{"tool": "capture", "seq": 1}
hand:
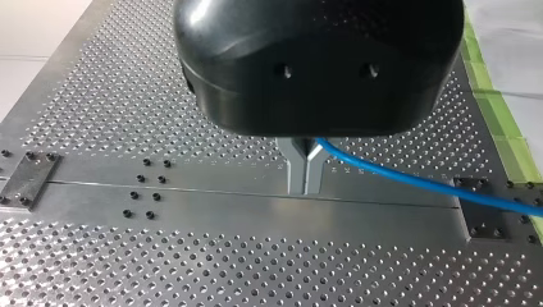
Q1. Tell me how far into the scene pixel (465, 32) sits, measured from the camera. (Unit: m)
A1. 0.829 metres

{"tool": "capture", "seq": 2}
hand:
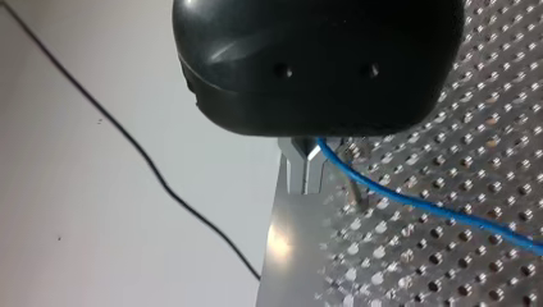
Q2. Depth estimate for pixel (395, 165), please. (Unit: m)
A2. 0.324 metres

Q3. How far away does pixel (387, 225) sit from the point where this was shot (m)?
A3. 0.308 metres

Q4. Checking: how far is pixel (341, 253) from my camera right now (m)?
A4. 0.311 metres

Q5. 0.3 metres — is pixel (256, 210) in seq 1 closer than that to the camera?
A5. No

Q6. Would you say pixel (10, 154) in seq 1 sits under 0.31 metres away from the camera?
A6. No

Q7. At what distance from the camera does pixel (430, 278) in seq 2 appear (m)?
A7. 0.288 metres

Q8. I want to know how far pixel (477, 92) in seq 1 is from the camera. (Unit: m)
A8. 0.697 metres

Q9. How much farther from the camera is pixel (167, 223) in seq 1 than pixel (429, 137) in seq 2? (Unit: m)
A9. 0.185 metres

